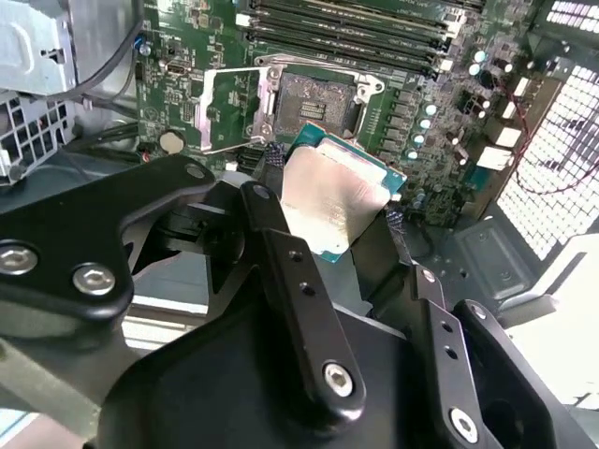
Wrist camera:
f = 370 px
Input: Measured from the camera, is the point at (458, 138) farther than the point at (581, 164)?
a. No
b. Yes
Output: b.
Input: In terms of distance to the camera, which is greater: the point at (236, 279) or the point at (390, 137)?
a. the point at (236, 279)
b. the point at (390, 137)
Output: b.
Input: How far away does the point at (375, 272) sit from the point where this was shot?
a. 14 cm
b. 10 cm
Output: a.
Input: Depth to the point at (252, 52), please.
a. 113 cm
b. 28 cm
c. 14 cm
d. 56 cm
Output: b.
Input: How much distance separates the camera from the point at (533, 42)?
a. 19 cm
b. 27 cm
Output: b.
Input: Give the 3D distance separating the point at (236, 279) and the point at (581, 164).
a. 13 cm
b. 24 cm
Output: b.
